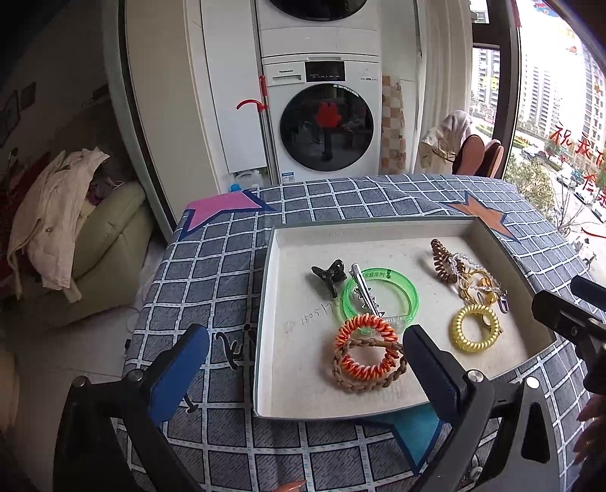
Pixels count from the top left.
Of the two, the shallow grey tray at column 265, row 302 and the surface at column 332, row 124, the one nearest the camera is the shallow grey tray at column 265, row 302.
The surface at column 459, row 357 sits 16.7 cm from the camera.
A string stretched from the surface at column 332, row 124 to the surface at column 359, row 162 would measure 27.6 cm.
